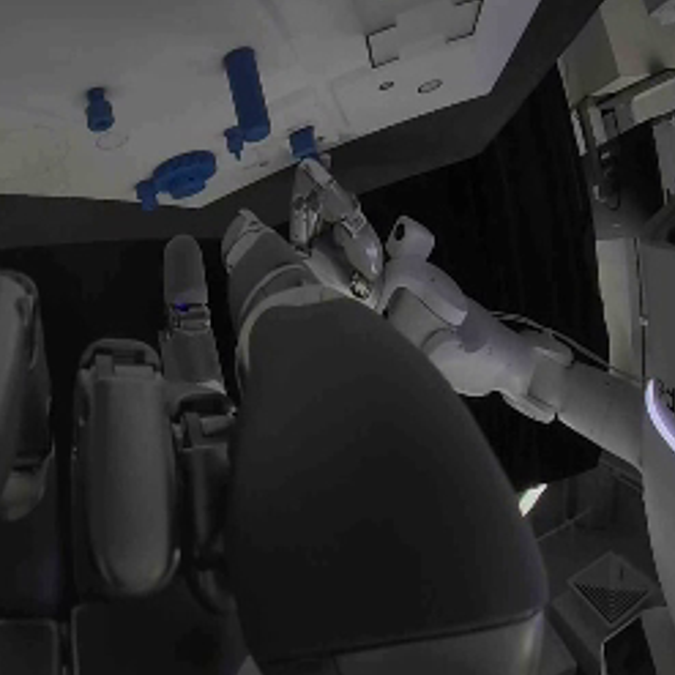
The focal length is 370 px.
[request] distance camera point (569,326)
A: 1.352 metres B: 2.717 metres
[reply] A
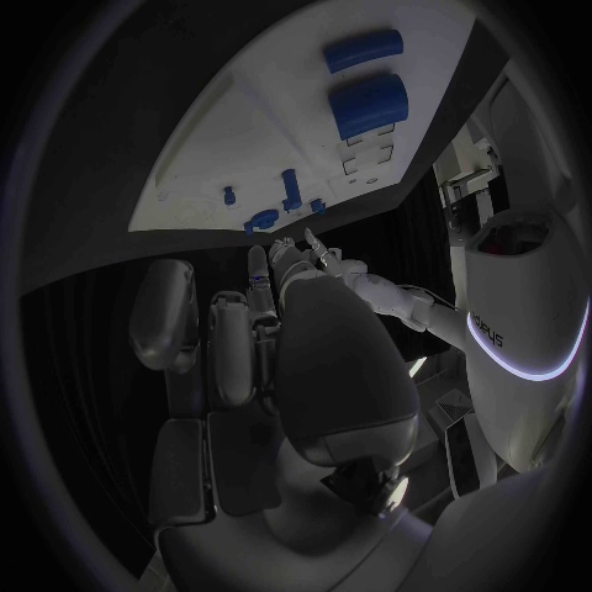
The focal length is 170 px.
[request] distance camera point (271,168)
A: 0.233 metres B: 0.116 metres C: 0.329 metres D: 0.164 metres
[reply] D
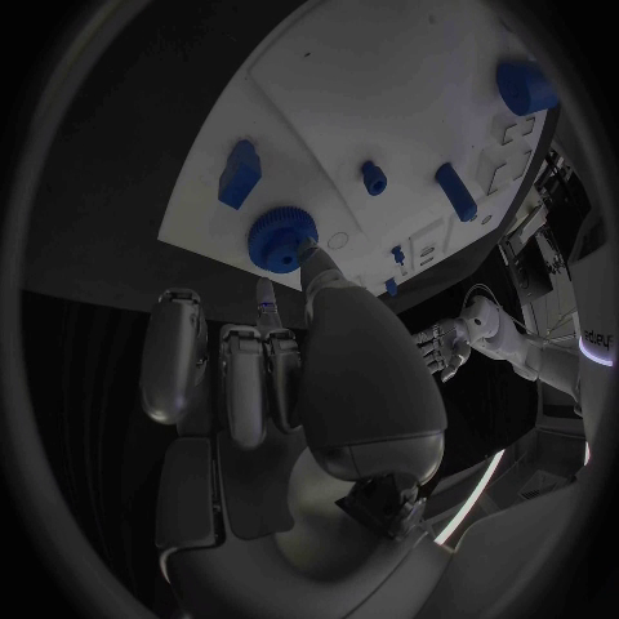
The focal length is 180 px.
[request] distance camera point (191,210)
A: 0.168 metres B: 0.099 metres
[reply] B
